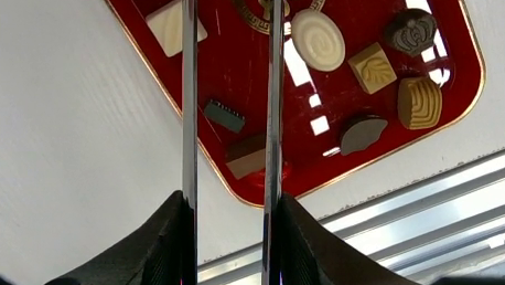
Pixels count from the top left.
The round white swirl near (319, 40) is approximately 2.5 centimeters in width.
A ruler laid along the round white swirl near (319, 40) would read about 3.7 centimeters.
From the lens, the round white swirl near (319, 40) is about 24.3 centimeters away.
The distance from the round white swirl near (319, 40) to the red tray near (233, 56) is 5.1 centimeters.
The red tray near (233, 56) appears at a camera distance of 25.9 centimeters.
